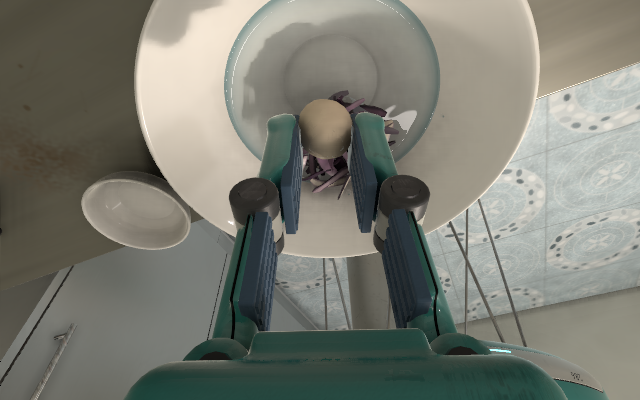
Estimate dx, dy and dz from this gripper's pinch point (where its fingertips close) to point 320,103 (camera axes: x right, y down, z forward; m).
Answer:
(-0.002, -0.021, -0.005)

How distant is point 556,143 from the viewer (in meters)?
1.211

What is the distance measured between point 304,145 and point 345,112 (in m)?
0.021

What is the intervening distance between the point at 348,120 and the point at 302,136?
0.019 m

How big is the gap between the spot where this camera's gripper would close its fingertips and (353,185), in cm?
1.5

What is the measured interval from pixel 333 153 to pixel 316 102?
0.068 feet

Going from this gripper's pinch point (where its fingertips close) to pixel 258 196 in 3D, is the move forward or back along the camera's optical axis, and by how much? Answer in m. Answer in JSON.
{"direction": "back", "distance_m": 0.035}

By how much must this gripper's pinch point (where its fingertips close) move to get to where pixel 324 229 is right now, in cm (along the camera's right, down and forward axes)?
(0.1, 3.7, 10.3)

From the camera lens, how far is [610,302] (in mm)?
1860

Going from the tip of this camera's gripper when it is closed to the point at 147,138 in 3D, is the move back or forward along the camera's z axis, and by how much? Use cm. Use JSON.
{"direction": "forward", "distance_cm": 3.2}

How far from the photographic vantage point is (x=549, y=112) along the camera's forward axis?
112.6 centimetres

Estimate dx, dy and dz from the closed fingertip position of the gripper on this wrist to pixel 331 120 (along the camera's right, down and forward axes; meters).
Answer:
(0.002, -0.014, -0.007)

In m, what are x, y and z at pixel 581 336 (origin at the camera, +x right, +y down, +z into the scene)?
(1.390, 0.726, 1.812)

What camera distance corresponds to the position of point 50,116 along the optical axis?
253 millimetres

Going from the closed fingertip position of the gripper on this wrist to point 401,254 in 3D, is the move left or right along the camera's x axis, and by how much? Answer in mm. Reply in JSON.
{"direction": "right", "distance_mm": 19}

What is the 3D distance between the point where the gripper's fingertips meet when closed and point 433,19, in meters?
0.094

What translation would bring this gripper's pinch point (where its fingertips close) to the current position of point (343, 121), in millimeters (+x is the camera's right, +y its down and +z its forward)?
(6, -14, -5)

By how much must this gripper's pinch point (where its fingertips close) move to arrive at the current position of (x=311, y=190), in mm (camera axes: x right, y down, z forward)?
(-9, 9, 107)

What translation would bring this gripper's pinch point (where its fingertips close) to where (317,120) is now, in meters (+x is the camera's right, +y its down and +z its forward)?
(-0.003, -0.014, -0.007)

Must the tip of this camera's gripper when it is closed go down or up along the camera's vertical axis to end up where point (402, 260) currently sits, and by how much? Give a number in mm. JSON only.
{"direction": "down", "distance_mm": 31}
